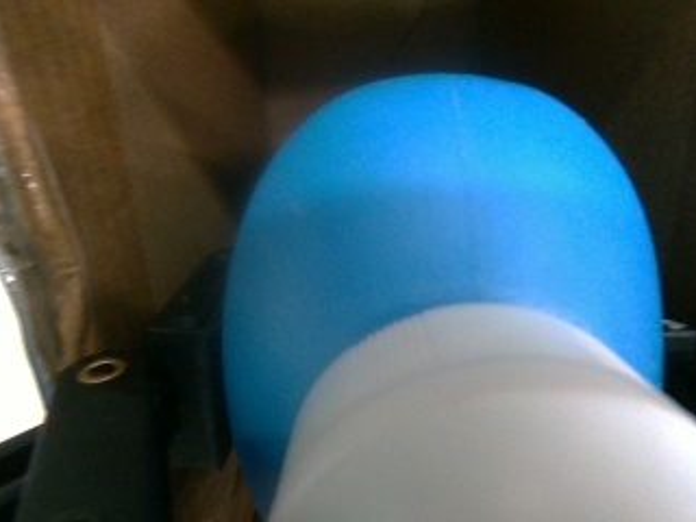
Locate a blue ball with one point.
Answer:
(444, 262)

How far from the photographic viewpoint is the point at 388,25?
0.609 feet

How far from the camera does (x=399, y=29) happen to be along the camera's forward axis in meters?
0.186

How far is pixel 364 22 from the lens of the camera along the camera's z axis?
185mm

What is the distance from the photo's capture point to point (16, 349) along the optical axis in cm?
26.2
